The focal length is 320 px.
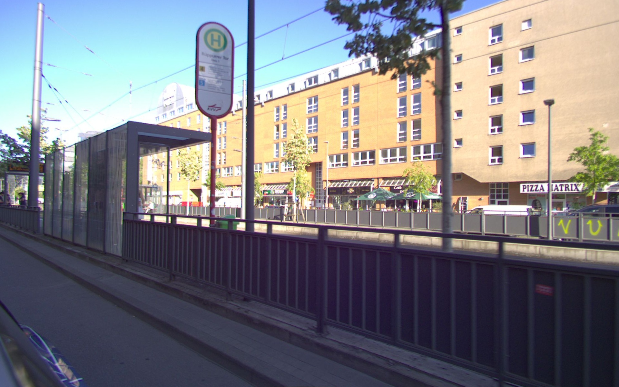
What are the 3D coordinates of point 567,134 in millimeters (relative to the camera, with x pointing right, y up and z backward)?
(21117, 4537, -25875)

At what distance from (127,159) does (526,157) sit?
102 ft

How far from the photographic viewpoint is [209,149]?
4636 mm

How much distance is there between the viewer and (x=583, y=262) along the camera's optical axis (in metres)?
8.22

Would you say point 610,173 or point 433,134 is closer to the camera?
point 610,173

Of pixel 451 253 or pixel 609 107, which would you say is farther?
pixel 609 107

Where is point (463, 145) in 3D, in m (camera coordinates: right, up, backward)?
(15.28, 4.39, -30.96)

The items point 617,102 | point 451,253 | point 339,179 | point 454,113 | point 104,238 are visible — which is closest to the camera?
point 454,113

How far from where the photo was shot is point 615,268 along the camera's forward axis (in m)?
7.64

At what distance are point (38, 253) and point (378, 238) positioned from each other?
10434mm

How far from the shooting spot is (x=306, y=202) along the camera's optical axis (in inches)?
1830

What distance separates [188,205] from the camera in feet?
86.0

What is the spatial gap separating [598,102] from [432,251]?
979 inches

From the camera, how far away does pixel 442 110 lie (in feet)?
9.34

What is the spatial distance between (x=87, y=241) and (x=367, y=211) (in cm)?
3424

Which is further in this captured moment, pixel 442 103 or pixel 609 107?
pixel 609 107

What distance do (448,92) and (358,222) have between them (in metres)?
13.5

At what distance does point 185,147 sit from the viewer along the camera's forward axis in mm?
8459

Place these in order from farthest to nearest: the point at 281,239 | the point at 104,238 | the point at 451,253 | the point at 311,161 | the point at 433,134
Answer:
1. the point at 433,134
2. the point at 311,161
3. the point at 281,239
4. the point at 451,253
5. the point at 104,238

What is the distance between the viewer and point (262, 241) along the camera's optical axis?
12691 millimetres

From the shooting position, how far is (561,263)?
8148 millimetres

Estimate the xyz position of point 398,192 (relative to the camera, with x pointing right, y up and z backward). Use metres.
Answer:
(10.34, -0.03, -35.36)

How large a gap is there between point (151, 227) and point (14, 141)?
1631 centimetres
